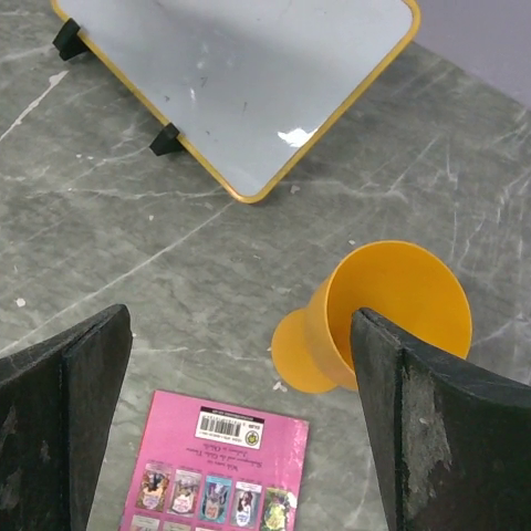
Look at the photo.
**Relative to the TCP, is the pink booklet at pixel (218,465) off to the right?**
no

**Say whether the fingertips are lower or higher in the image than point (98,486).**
higher

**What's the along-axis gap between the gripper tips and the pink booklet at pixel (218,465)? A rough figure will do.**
0.01 meters

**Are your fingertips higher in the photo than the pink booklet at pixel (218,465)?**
yes

